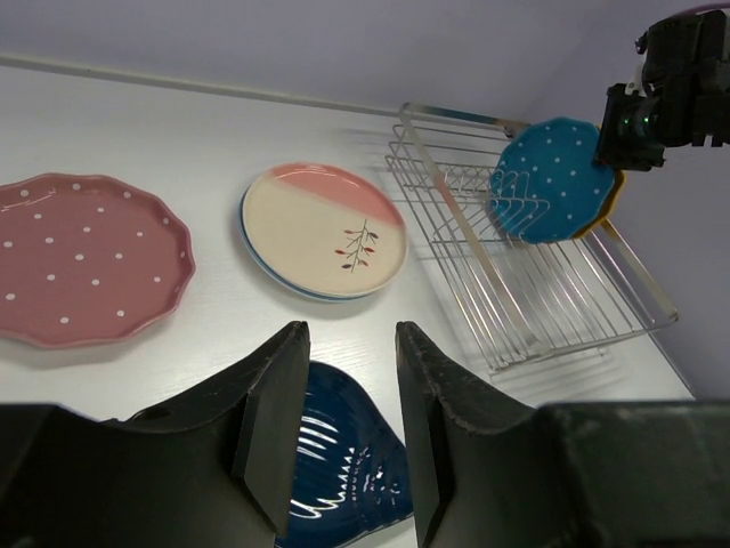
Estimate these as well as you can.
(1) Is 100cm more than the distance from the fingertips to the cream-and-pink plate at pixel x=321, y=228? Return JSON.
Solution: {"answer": true}
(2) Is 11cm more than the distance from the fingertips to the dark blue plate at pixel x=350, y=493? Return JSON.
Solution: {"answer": false}
